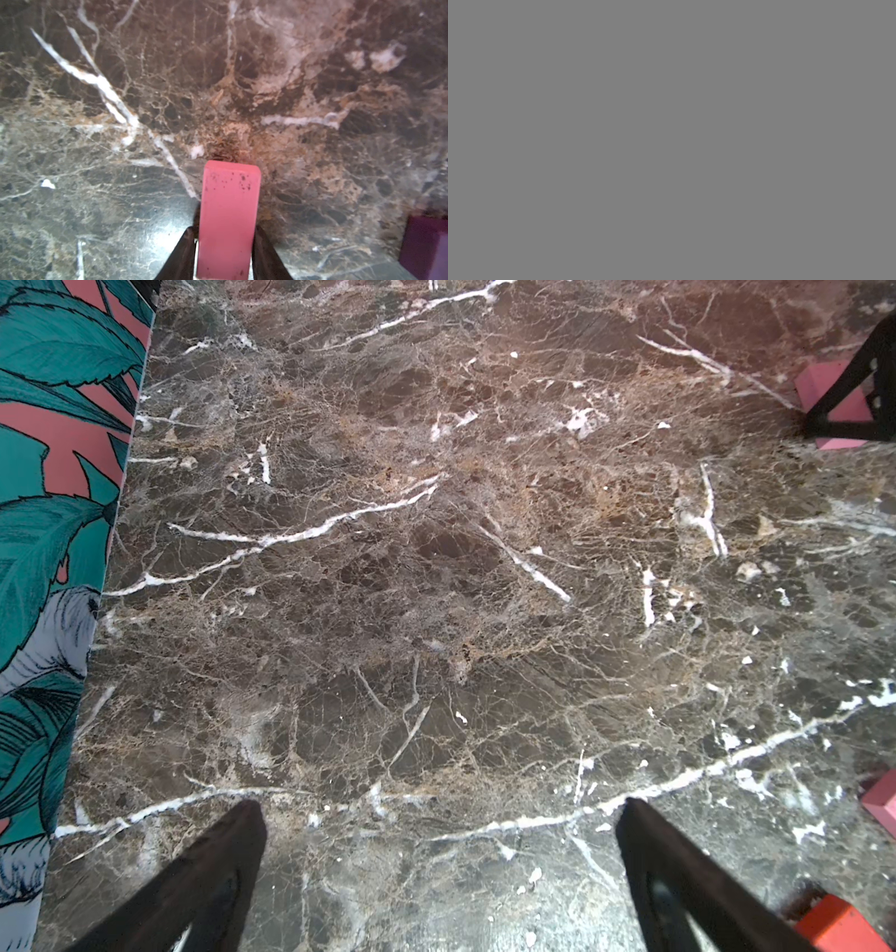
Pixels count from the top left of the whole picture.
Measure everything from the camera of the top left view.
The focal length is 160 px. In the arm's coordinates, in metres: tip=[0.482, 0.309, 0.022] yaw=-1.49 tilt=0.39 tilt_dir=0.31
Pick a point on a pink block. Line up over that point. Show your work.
Pink block: at (229, 194)
Spot straight below the gripper: (222, 233)
Gap right in the picture ≈ 0.003 m
Gap up in the picture ≈ 0.029 m
Picture right, in the arm's axes = (cos(yaw), sin(yaw)) = (cos(-1.49), sin(-1.49)) = (0.081, -0.997)
Picture up, in the arm's axes = (-sin(yaw), cos(yaw)) = (0.997, 0.081)
Move = gap right · picture right + gap up · picture up = 0.003 · (0.081, -0.997) + 0.029 · (0.997, 0.081) = (0.029, -0.001) m
Goal = tip + move = (0.482, 0.309) + (0.029, -0.001) = (0.511, 0.308) m
Length of the move = √(0.029² + (-0.001)²) = 0.029 m
Lined up to begin with (within 0.02 m)? 0.029 ≥ 0.02, so no
